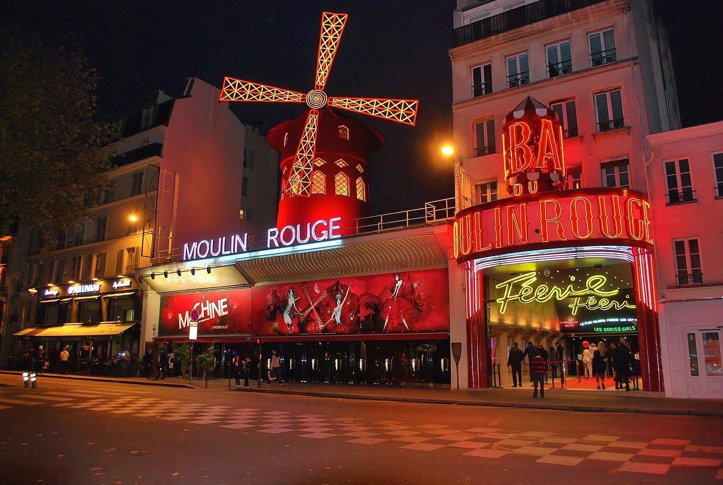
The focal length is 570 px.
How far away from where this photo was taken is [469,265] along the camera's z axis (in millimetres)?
19281

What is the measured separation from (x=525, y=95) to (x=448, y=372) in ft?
33.9

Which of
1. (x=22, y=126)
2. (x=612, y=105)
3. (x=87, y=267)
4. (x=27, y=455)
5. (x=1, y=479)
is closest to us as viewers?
(x=1, y=479)

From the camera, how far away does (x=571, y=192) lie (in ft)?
53.3

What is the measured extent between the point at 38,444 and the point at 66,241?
32.0 meters

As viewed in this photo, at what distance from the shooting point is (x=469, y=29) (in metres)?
22.5

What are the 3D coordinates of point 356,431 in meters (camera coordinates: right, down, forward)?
(-0.09, 3.15, 9.54)

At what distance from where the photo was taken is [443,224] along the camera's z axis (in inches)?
787

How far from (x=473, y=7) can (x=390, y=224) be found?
31.0 ft

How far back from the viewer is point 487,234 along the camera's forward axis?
17.5m

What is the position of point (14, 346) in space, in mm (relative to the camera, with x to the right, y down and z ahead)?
(-23296, 6995, 38344)

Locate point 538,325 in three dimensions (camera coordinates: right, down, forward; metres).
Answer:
(7.56, 3.54, 24.47)

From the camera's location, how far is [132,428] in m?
9.84

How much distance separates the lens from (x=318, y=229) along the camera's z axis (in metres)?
23.0

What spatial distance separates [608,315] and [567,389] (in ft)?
24.8

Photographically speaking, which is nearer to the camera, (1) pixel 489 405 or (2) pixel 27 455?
(2) pixel 27 455

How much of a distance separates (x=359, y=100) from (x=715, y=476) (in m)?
23.1

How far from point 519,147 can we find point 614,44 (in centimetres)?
553

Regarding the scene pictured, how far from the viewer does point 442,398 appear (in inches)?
650

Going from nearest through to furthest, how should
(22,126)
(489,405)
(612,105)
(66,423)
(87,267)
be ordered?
(66,423), (22,126), (489,405), (612,105), (87,267)

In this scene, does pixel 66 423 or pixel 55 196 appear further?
pixel 55 196

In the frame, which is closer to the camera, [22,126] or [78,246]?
[22,126]

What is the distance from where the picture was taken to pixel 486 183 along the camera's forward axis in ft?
68.4
